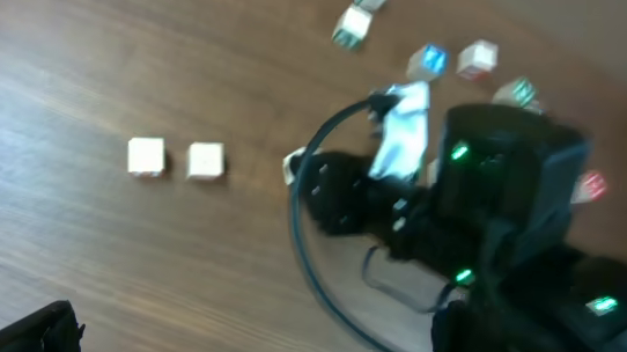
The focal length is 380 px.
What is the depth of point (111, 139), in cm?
36.9
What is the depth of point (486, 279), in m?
0.225
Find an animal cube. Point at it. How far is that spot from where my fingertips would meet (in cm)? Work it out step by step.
Where the fingertips would meet: pixel (259, 321), depth ≈ 9.5 cm
Animal cube: pixel (427, 65), depth ≈ 45.1 cm
Ahead = object depth - fingertip depth = 45.1 - 9.5 = 35.6 cm
Right of the fingertips ≈ 19.9 cm
Down from the fingertips ≈ -18.3 cm
Distance = √(ahead² + right² + down²) = √(35.6² + 19.9² + (-18.3)²) = 44.7 cm
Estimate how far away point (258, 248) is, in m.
0.392
